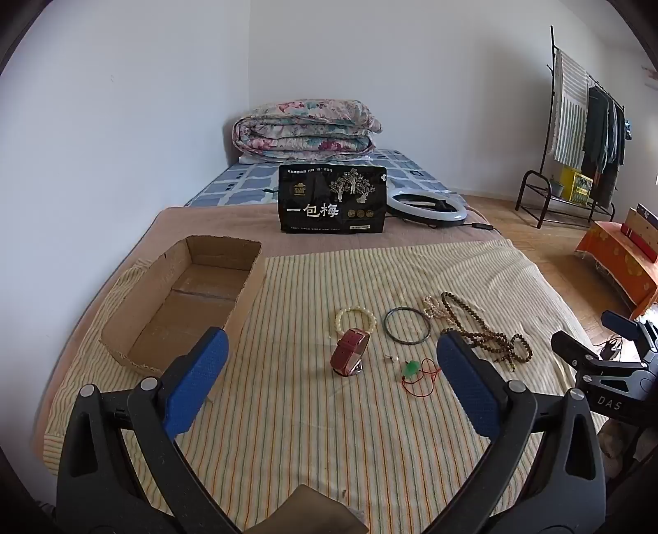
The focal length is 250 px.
Operator: Is point (256, 93) less than 2 m away from where the picture was taken?
Robot: Yes.
Operator: How far is point (379, 62) from where the picture was taken? Use metres. A rough figure will do.
Robot: 1.29
Operator: What's the depth to point (507, 290)? Use metres. A rough figure will do.
Robot: 0.40
